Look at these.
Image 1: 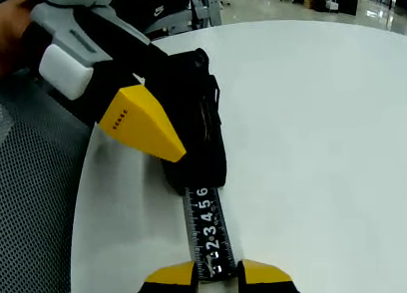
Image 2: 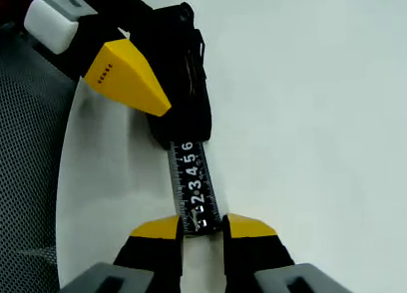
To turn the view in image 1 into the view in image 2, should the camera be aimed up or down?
down
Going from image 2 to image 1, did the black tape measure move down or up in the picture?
down
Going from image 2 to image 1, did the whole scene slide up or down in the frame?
down
